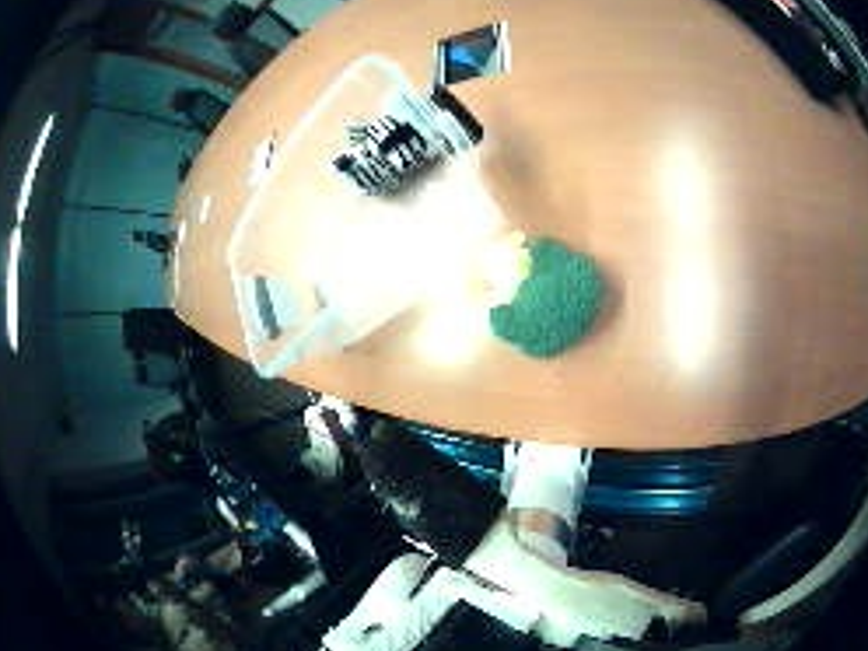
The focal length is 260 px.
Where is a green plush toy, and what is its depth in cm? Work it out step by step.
Pixel: (551, 313)
Edges: (521, 350), (578, 254)
Span in pixels = √((578 - 521)² + (350 - 254)²) = 112 px
Real span ≈ 11.9 cm
Distance = focal length × real span / span in pixels = 260 × 11.9 / 112 = 27.6 cm
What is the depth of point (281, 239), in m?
0.461
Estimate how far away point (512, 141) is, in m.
0.351
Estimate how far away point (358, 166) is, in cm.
34.7
